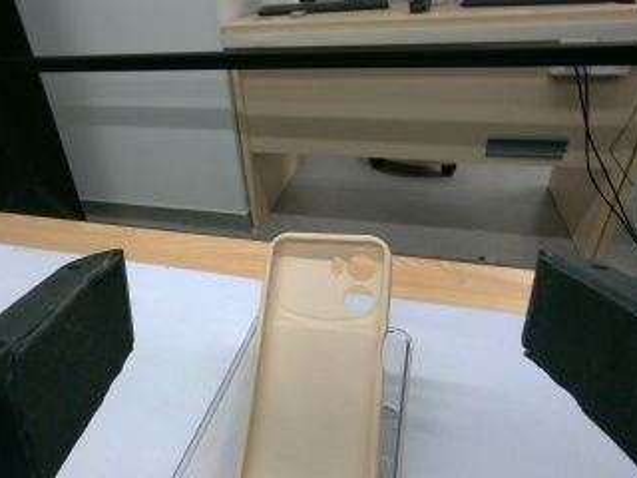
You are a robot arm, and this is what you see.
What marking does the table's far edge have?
a light wood-coloured strip
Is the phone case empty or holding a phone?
The phone case is empty.
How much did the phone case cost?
can't tell from the photo
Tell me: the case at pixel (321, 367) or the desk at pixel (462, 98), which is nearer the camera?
the case
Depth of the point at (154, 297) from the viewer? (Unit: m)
0.4 meters
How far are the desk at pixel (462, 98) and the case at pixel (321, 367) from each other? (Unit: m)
1.2 meters
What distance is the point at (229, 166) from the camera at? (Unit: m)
1.6 meters
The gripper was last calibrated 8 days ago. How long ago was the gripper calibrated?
8 days ago
